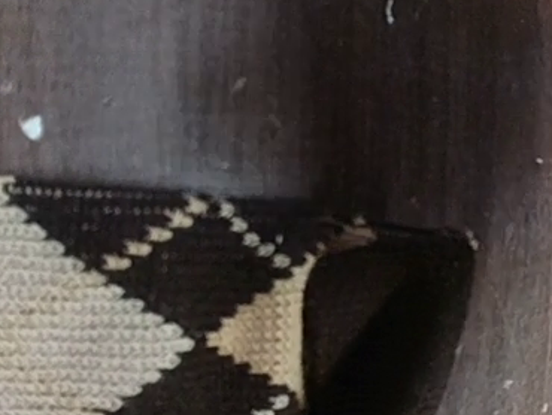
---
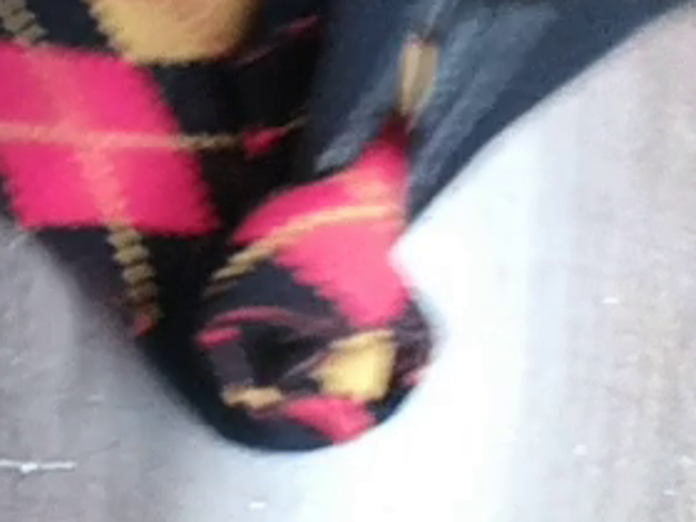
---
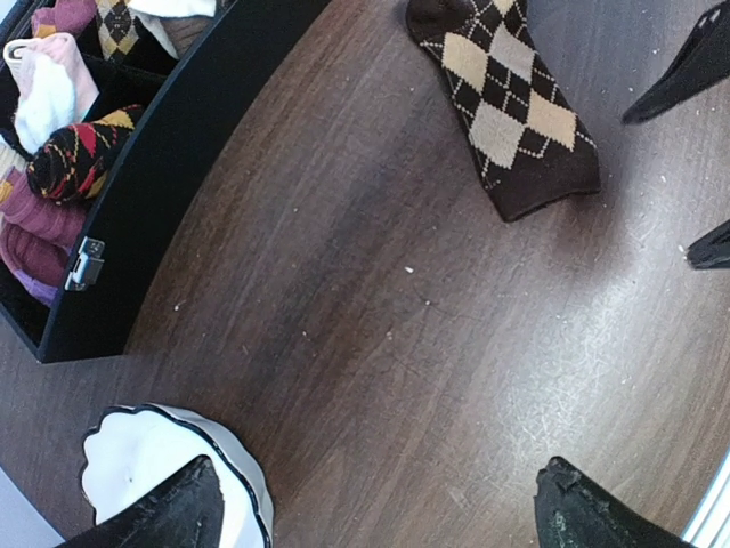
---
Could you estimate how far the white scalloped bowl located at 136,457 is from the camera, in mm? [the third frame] ~213 millimetres
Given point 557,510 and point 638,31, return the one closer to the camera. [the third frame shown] point 557,510
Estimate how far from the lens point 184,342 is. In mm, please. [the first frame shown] ~66 millimetres
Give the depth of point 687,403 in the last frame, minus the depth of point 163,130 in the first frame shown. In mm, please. 126 millimetres
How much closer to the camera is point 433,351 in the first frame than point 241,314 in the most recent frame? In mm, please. 144 millimetres
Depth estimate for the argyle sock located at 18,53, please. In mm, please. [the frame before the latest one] ~142 millimetres
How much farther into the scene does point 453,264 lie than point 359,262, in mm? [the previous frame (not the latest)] ~45 millimetres
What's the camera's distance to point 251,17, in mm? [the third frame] ~182 millimetres
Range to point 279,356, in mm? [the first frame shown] ~72 millimetres
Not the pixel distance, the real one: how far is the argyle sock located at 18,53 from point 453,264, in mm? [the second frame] ~98 millimetres
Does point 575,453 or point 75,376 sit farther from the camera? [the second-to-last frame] point 575,453
